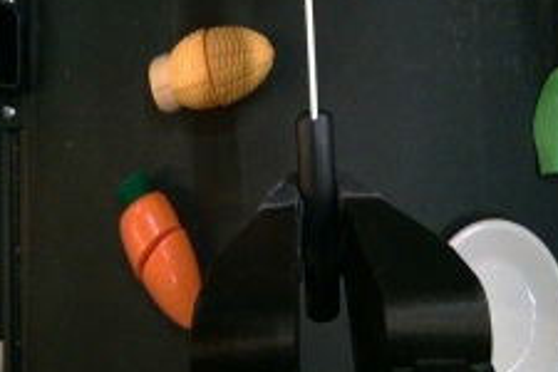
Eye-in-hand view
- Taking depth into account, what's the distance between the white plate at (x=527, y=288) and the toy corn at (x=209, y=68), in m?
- 0.233 meters
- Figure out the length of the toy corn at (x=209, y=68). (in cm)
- 7.6 centimeters
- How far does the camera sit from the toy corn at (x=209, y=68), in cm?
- 23.2 centimeters
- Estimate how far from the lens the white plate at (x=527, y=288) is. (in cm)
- 25.8 centimeters
